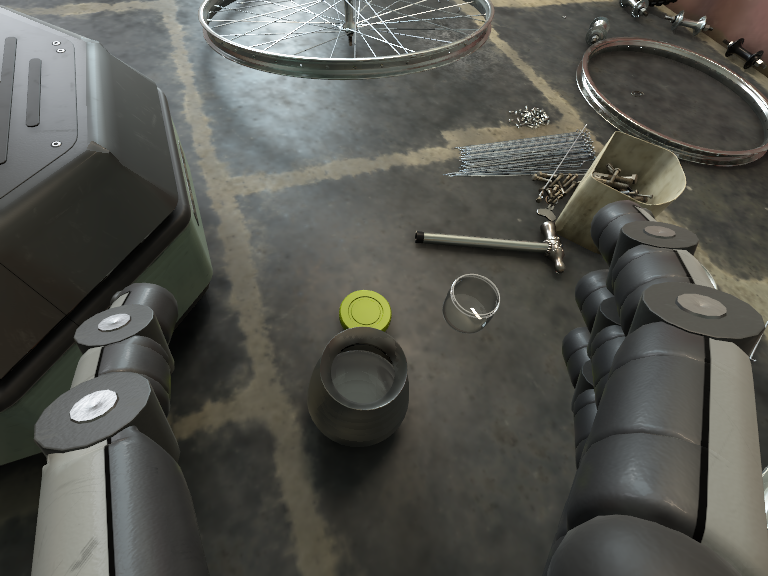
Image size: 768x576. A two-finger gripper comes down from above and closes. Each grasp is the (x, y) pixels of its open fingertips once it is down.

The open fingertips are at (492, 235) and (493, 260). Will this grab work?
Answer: Yes

